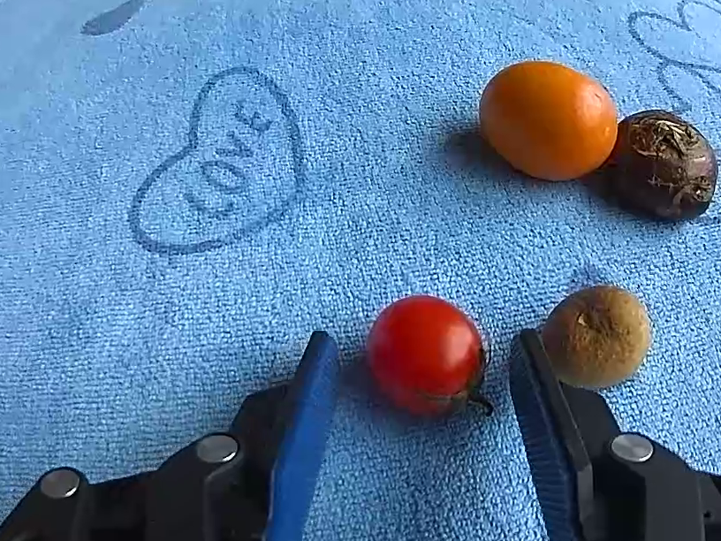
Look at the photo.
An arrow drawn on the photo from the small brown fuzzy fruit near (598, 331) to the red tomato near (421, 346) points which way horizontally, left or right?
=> Left.
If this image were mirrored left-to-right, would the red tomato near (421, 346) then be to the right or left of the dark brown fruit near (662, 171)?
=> Right.
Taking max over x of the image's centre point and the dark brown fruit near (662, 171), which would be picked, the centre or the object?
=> The object.
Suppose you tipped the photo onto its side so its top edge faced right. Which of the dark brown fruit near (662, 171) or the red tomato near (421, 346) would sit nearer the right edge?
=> The dark brown fruit.
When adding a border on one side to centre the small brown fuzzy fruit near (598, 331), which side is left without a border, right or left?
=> Left.
